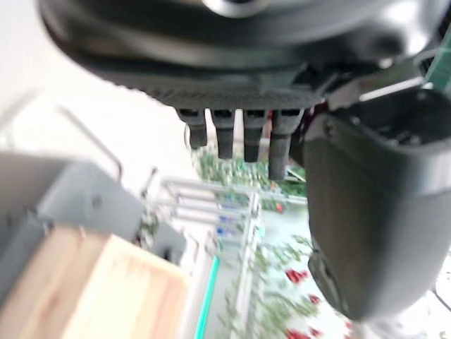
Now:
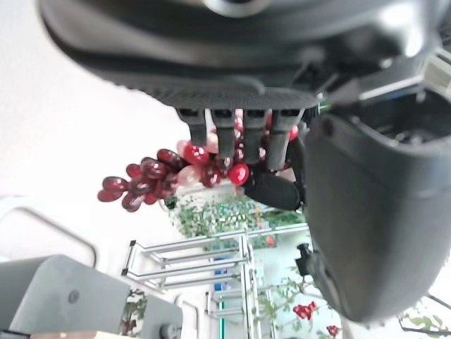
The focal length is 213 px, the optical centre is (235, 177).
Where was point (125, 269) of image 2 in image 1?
[145, 192]
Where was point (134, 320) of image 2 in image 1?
[144, 238]
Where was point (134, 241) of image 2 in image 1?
[156, 170]
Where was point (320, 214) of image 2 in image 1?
on the gripper
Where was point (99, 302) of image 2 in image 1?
[118, 213]
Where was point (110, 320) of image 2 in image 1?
[125, 231]
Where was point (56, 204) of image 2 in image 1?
[91, 114]
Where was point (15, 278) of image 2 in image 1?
[46, 172]
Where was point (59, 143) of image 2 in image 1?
hidden
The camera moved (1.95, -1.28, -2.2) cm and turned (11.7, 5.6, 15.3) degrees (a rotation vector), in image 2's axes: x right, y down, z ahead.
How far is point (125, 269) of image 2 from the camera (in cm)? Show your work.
Same point in image 1: (145, 192)
Lens distortion: small
Without the rotation = (145, 192) rotated by (-11.7, -5.6, -15.3) degrees = (128, 267)
Shift in x = 128 − 125 = 3 px, too small to triangulate
Depth ≈ 117.8 cm
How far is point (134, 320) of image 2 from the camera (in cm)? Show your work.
Same point in image 1: (144, 238)
Lens distortion: small
Without the rotation = (144, 238) rotated by (-11.7, -5.6, -15.3) degrees = (137, 322)
Shift in x = 137 − 134 = 3 px, too small to triangulate
Depth ≈ 63.6 cm
